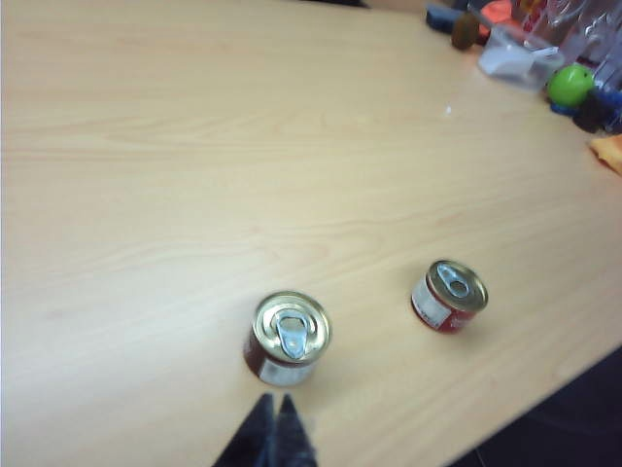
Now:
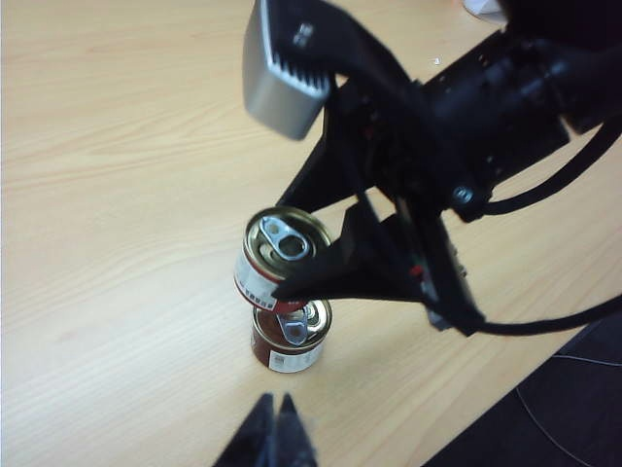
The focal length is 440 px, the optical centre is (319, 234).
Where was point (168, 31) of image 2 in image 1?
[197, 36]
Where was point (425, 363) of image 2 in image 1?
[414, 396]
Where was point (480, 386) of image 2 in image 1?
[465, 427]
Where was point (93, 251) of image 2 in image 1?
[96, 233]
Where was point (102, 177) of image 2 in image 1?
[114, 162]
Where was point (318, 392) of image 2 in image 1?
[306, 410]
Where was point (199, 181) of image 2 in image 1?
[211, 182]
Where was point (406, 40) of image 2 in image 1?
[422, 85]
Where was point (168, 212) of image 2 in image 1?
[176, 207]
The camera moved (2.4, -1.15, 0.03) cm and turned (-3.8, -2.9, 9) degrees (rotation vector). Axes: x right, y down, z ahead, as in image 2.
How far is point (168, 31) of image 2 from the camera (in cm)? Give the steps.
In image 1: (197, 36)
Lens distortion: small
Without the rotation = (197, 36) rotated by (3.8, 2.9, -9) degrees = (185, 24)
Disparity in x = 185 - 168 = 17 px
Pixels from centre = 185 - 319 = -134 px
Depth = (focal length × move right - pixels from centre × move ahead) / disparity = (440 × 2.4 - (-134) × 0.03) / 17 = (1056 - (-4.02)) / 17 = 1060.02 / 17 = 62.4 cm
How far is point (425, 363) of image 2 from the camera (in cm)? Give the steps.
In image 1: (414, 396)
Lens distortion: small
Without the rotation = (414, 396) rotated by (3.8, 2.9, -9) degrees = (457, 347)
Disparity in x = 457 - 425 = 32 px
Pixels from centre = 457 - 319 = 138 px
Depth = (focal length × move right - pixels from centre × move ahead) / disparity = (440 × 2.4 - 138 × 0.03) / 32 = (1056 - 4.14) / 32 = 1051.86 / 32 = 32.9 cm
